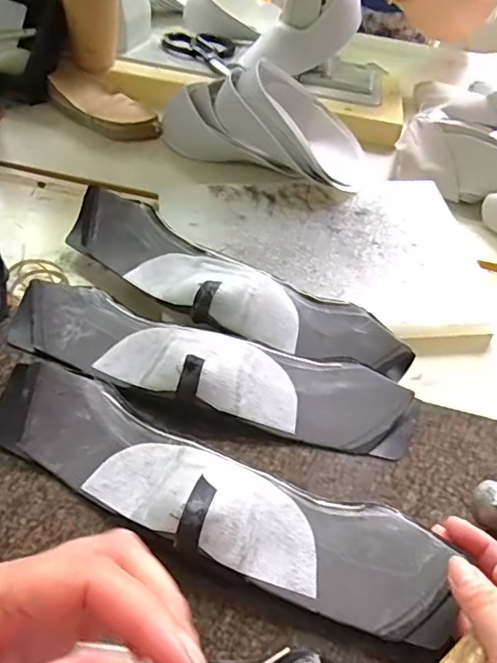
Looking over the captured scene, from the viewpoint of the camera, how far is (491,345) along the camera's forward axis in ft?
1.551

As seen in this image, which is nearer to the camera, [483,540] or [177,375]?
[483,540]

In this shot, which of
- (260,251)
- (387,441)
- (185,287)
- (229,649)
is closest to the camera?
(229,649)

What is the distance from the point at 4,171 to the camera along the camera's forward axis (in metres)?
0.558

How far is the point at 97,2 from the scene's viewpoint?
0.616 m

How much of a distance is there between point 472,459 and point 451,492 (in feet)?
0.110

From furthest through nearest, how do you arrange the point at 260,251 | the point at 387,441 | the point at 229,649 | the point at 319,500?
the point at 260,251 > the point at 387,441 > the point at 319,500 > the point at 229,649

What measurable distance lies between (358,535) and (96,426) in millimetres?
193

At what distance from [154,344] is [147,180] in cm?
23.0

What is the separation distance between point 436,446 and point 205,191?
32.5 centimetres

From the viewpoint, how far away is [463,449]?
392mm

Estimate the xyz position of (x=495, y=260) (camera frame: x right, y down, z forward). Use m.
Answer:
(0.247, -0.071, 0.531)

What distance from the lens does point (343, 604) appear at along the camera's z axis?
312mm

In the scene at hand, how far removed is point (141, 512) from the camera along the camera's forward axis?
33.5 cm

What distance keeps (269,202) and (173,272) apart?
0.141 meters

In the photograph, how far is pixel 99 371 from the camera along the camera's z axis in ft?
1.321

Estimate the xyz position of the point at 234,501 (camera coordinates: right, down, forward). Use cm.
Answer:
(-0.9, 10.5, 32.9)

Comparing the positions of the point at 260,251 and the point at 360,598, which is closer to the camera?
the point at 360,598

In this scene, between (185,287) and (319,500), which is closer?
(319,500)

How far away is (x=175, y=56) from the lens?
73.8cm

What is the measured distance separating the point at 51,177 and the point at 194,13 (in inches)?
15.42

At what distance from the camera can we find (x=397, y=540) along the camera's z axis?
0.335 m

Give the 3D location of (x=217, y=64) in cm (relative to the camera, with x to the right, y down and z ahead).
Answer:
(-4.0, -34.9, 69.5)
